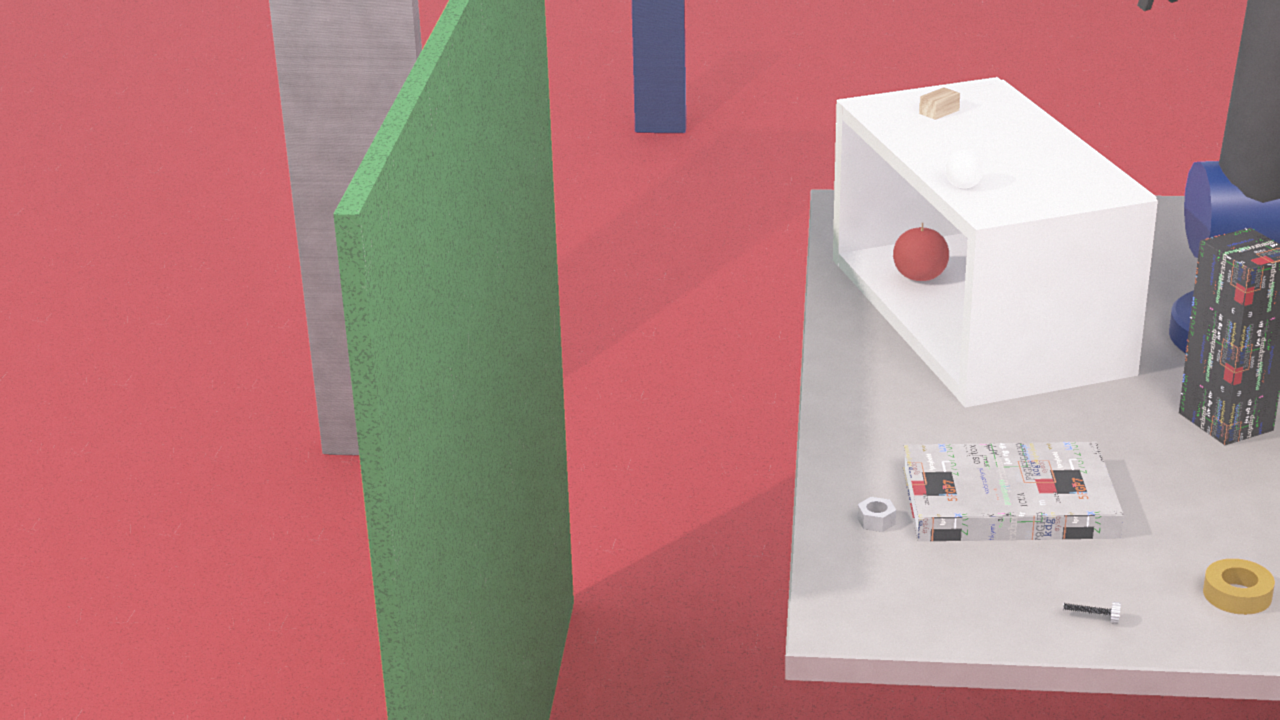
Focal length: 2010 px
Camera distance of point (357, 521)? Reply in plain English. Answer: It's roughly 3.2m from the lens.
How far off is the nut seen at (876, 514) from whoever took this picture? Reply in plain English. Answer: Around 1.9m.
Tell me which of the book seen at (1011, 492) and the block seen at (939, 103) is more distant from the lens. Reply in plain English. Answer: The block is the more distant one.
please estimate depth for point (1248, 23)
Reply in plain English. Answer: Close to 2.0m.
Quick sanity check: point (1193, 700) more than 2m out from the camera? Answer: yes
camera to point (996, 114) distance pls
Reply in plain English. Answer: About 2.3m.
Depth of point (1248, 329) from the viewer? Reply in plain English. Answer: Close to 2.0m.
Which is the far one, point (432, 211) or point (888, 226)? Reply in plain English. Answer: It's point (888, 226).
